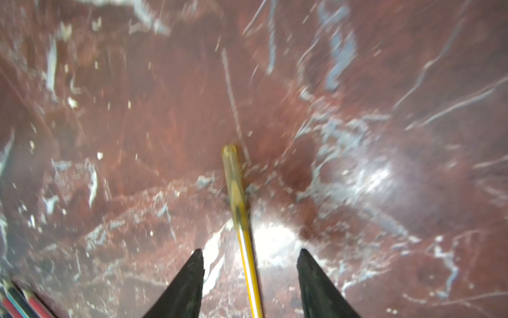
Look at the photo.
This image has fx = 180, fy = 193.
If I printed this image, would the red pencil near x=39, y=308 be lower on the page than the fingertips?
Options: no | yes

yes

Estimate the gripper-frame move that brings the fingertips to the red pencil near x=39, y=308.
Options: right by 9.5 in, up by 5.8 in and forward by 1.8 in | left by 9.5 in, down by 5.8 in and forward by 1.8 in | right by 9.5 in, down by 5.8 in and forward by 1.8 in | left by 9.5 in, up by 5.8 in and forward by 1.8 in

left by 9.5 in, down by 5.8 in and forward by 1.8 in

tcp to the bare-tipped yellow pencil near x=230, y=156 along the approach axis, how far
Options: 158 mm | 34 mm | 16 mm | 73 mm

34 mm

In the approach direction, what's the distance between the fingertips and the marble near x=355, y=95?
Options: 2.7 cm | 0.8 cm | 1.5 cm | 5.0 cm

2.7 cm

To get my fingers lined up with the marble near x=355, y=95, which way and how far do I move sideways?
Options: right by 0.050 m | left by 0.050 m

right by 0.050 m

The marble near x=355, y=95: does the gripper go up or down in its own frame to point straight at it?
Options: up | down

up

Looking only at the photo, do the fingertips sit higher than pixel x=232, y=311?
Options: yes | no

yes

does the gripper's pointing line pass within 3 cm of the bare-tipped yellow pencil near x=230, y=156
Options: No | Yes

No

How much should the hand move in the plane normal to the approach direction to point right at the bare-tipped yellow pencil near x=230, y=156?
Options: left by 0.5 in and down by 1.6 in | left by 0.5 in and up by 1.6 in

left by 0.5 in and up by 1.6 in

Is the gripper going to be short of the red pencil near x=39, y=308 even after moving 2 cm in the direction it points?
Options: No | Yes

Yes

